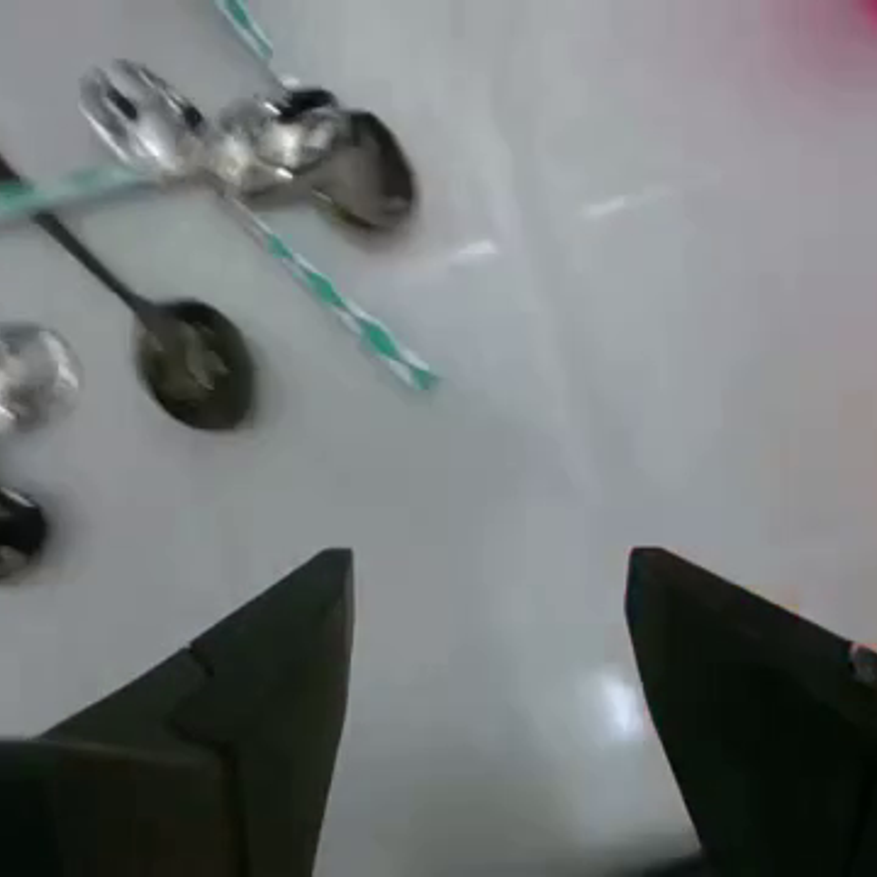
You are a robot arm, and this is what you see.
measured fingertip distance to the dark spoon at (196, 366): 21.8 centimeters
the silver bowl at (1, 378) lateral position vs fingertips: 17.7 centimeters left
remaining TCP advance to the silver bowl at (1, 378): 21.0 centimeters
